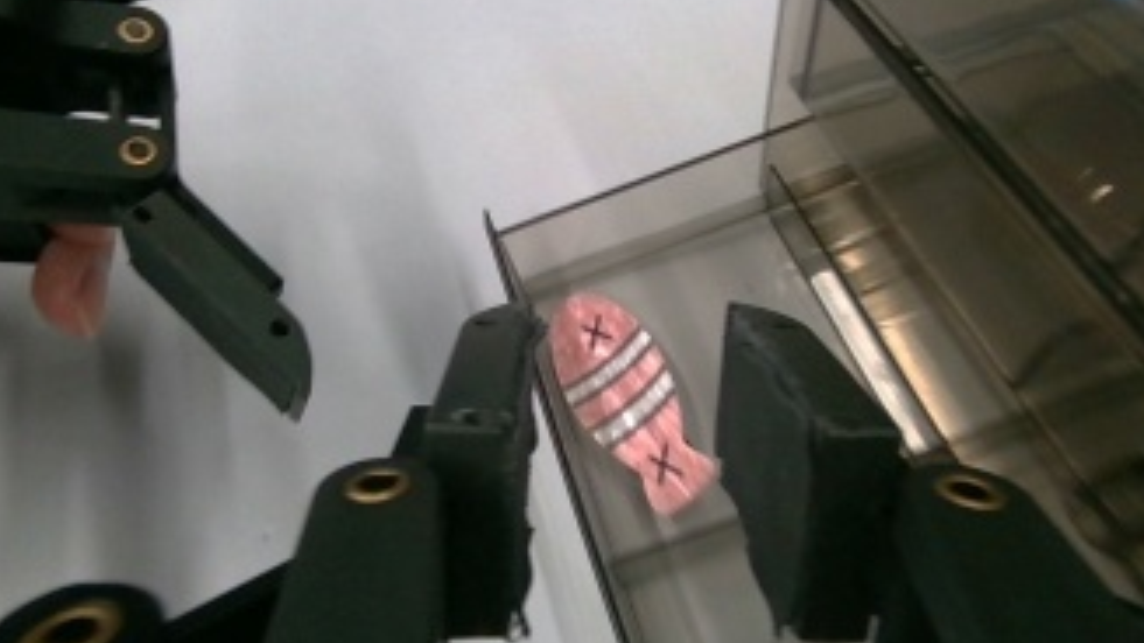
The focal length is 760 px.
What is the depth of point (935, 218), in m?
0.130
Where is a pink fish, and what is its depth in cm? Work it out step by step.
Position in the image: (610, 368)
Edges: (574, 295), (680, 508)
Apparent size = √((680 − 574)² + (508 − 295)²) = 238 px
True size ≈ 5.6 cm
Depth = focal length × true size ÷ apparent size = 760 × 5.6 ÷ 238 = 17.9 cm
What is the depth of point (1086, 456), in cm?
10.7
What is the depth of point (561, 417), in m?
0.171
